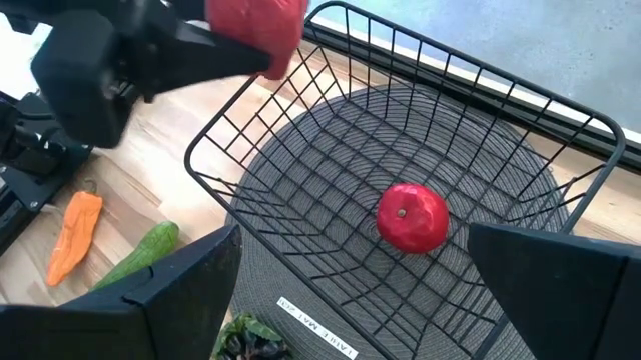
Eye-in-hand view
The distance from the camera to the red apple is 29.4 cm.
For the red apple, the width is 6.6 cm.
